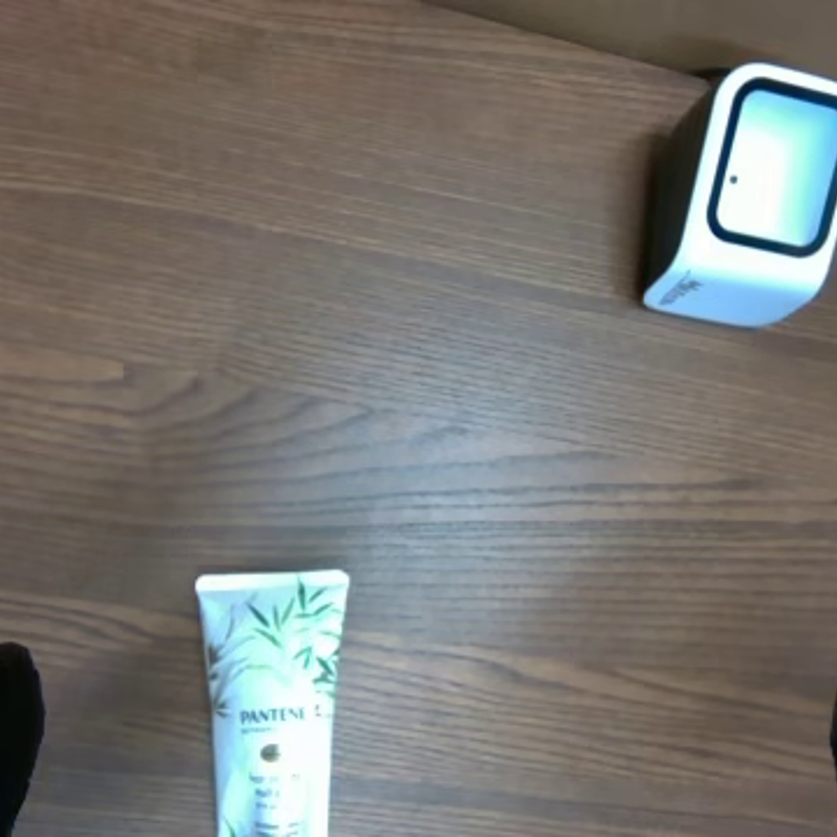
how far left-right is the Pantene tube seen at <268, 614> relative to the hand Left by 80 mm.
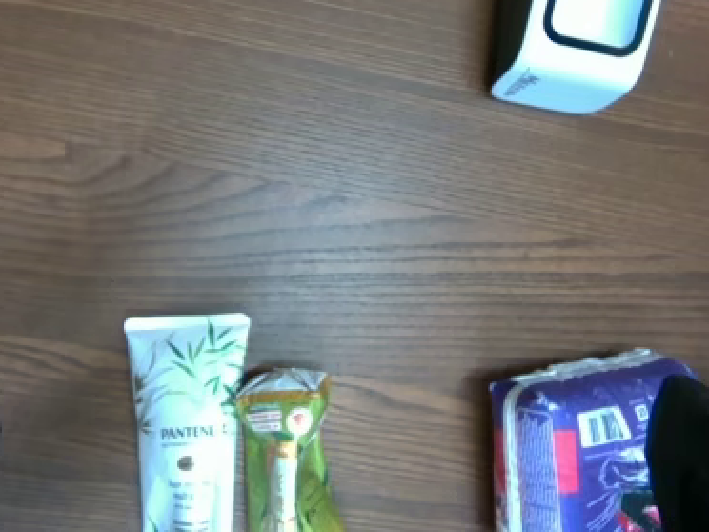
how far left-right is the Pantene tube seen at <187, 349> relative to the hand Left by 76 mm.
